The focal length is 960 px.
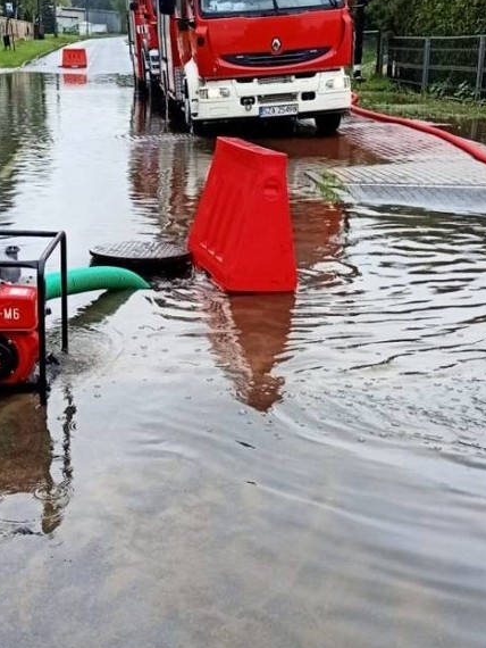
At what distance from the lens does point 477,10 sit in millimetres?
23280

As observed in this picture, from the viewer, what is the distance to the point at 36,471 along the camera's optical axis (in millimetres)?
4181

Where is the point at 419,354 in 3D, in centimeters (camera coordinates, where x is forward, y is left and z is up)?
(568, -102, -18)

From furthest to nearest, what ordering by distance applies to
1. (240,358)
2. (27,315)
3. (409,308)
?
(409,308) > (240,358) > (27,315)

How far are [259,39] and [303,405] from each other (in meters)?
11.2

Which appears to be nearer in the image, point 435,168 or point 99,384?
point 99,384

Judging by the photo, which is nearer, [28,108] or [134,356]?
[134,356]

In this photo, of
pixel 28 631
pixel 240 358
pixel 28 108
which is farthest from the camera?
pixel 28 108

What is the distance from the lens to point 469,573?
3.43m

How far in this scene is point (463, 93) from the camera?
23.7m

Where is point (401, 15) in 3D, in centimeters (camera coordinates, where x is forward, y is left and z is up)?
(2806, -449, 880)

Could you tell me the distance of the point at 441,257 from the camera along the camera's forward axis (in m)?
8.14

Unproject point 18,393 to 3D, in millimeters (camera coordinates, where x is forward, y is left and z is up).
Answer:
(5046, 1193, -372)

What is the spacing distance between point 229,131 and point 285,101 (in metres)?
2.24

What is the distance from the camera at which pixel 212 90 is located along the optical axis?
15323 millimetres

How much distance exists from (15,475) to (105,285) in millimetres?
2658

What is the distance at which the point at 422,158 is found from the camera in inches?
564

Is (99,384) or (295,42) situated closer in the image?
(99,384)

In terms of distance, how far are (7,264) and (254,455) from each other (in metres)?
1.58

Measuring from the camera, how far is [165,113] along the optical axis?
22190mm

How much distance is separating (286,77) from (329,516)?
12545 millimetres

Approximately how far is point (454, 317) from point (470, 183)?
19.9 feet

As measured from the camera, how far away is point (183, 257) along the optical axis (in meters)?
7.44
